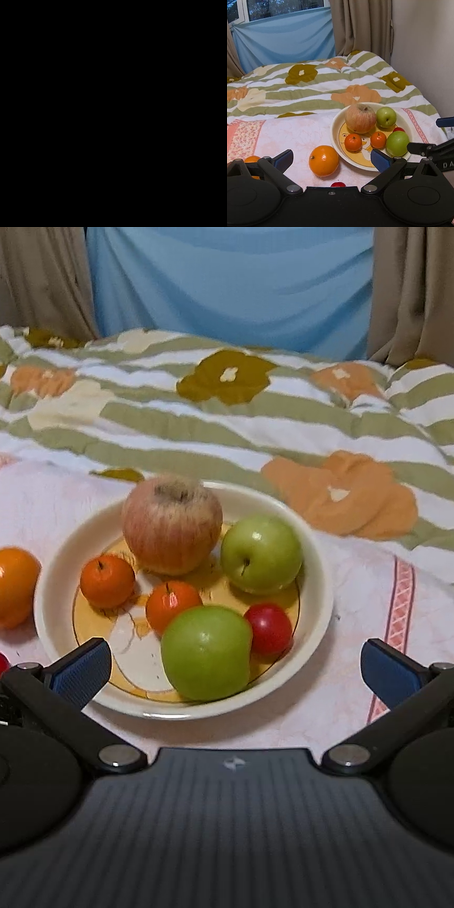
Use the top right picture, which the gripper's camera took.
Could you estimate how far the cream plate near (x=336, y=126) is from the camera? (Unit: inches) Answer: 12.3 in
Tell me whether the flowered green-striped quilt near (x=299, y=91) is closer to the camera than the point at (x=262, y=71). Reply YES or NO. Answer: YES
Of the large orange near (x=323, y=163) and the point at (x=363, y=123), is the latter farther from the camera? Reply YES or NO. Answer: YES
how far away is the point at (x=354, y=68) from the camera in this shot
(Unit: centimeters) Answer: 100.1 cm
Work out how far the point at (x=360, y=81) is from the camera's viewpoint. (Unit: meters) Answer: 0.827 m
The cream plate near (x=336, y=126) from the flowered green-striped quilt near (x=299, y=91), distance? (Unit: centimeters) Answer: 55.9 cm
